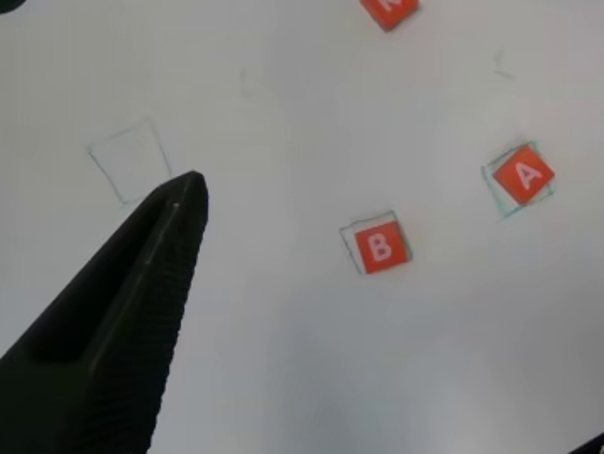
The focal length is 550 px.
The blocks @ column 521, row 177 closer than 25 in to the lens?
Yes
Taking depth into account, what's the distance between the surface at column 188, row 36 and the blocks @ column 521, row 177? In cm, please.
Roughly 25.9 cm.
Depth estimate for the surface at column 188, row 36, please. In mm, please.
The surface at column 188, row 36 sits about 405 mm away.
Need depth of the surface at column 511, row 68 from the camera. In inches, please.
Estimated at 14.9 in.
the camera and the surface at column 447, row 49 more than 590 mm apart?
No
